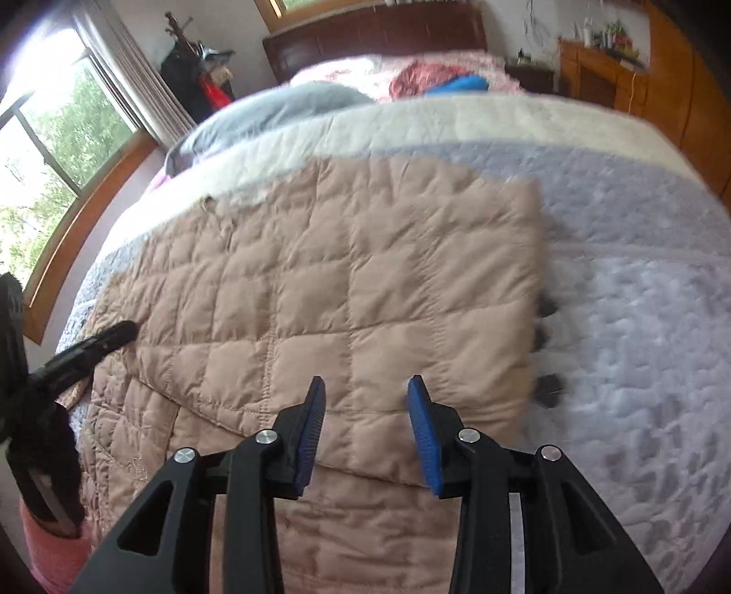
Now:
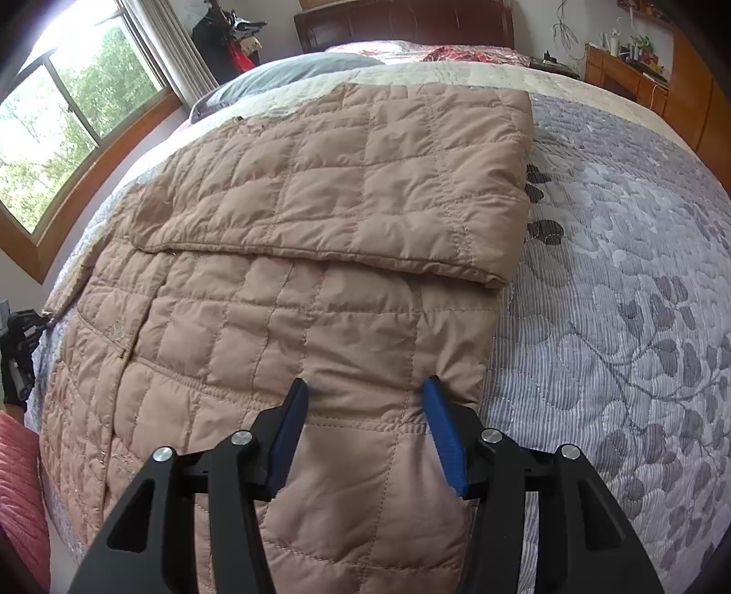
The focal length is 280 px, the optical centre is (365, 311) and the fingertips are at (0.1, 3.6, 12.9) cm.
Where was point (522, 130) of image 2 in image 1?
[534, 271]
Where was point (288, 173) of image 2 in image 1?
[270, 337]
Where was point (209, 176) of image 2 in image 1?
[186, 312]
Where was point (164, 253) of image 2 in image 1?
[161, 396]
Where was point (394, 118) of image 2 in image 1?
[380, 246]
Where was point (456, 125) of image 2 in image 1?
[455, 269]
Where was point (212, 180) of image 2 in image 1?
[191, 323]
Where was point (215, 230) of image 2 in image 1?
[209, 404]
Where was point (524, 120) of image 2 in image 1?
[535, 248]
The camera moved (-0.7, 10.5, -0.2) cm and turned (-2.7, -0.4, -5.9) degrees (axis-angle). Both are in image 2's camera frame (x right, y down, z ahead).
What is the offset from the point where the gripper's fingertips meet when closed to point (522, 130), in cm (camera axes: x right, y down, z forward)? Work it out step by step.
In image 1: (534, 271)
Lens distortion: too large to triangulate
Depth ≈ 14.1 cm
Right of the camera ≈ 10.9 cm
Down from the camera ≈ -12.6 cm
Offset = (right, down, depth) − fingertips = (10.9, -12.6, 14.1) − (0.1, 3.6, 12.9) = (10.8, -16.2, 1.2) cm
If I closed now, would that point be between the fingertips? no
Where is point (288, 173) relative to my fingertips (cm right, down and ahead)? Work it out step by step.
In image 1: (270, 337)
Lens distortion: too large to triangulate
Depth ≈ 17.8 cm
Right of the camera ≈ -5.6 cm
Down from the camera ≈ -10.0 cm
Offset = (right, down, depth) − fingertips = (-5.6, -10.0, 17.8) − (0.1, 3.6, 12.9) = (-5.7, -13.6, 4.9) cm
If I closed now, would that point be between the fingertips? no
